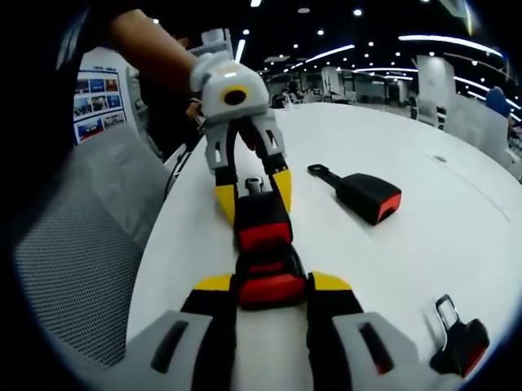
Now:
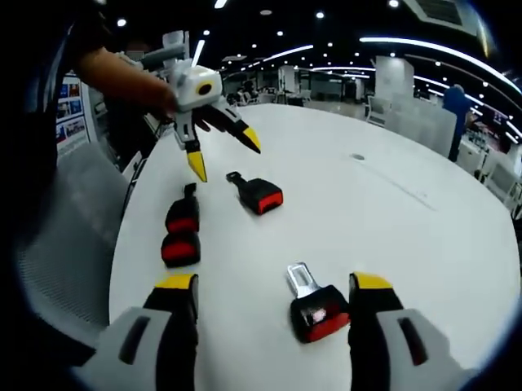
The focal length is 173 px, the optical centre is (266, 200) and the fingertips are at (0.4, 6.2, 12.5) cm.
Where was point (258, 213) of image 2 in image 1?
[373, 220]
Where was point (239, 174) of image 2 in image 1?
[325, 168]
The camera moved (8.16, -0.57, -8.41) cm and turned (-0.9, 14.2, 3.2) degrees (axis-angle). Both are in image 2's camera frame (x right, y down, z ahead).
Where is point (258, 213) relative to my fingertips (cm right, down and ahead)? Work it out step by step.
Same point in image 1: (373, 220)
Lens distortion: too large to triangulate
Estimated depth ≈ 25.8 cm
Right of the camera = (x - centre x) × depth / focal length = (258 - 266) × 25.8 / 173 = -1.2 cm
Down from the camera = (y - centre y) × depth / focal length = (213 - 200) × 25.8 / 173 = 1.9 cm
From the fingertips = (right, down, depth) - fingertips = (-1.2, 1.9, 25.8) - (0.4, 6.2, 12.5) = (-1.6, -4.3, 13.3) cm
If I closed now, would that point be between the fingertips? no
